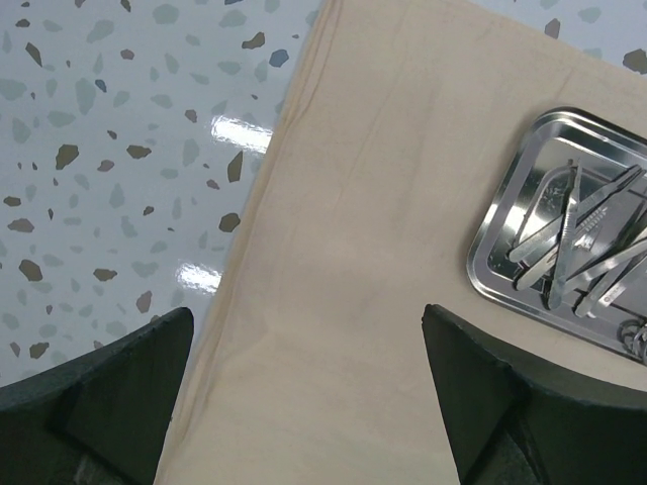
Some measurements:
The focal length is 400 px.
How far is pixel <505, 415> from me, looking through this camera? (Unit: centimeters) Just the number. 8.3
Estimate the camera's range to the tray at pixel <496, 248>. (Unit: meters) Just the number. 0.325
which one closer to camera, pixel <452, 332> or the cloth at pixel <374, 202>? pixel <452, 332>
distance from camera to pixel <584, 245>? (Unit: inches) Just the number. 12.7
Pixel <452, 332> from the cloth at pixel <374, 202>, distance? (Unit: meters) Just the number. 0.213
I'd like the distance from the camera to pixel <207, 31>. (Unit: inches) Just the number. 11.8
